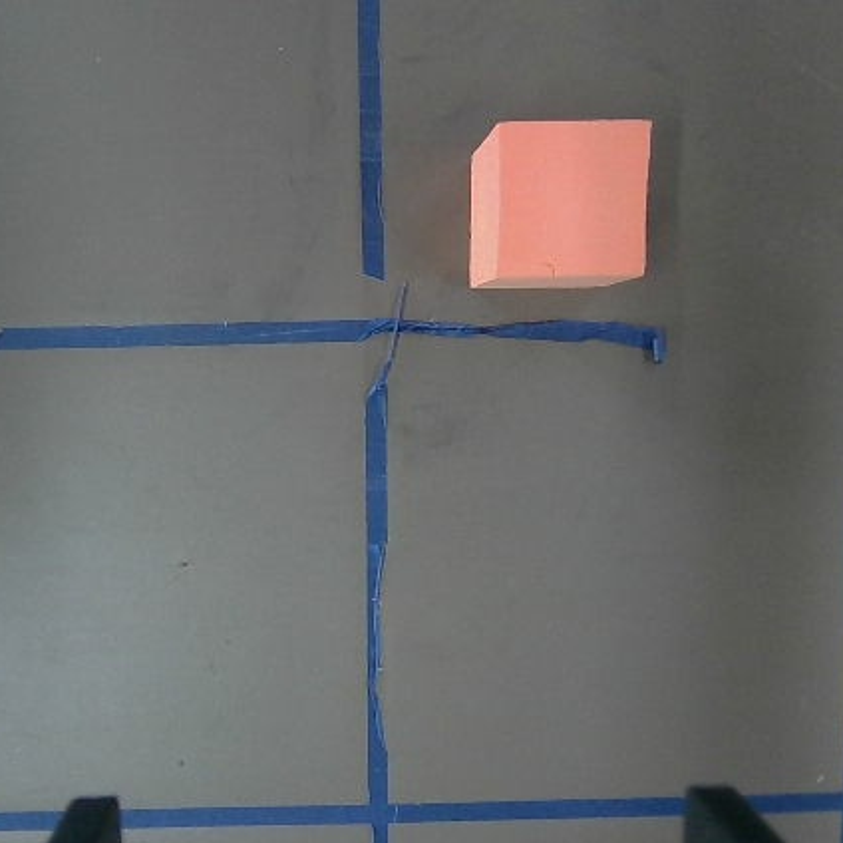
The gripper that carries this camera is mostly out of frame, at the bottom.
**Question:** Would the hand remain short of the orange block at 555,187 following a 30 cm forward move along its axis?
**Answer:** no

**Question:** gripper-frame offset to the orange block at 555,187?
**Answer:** right: 7.6 cm, up: 15.1 cm, forward: 22.1 cm

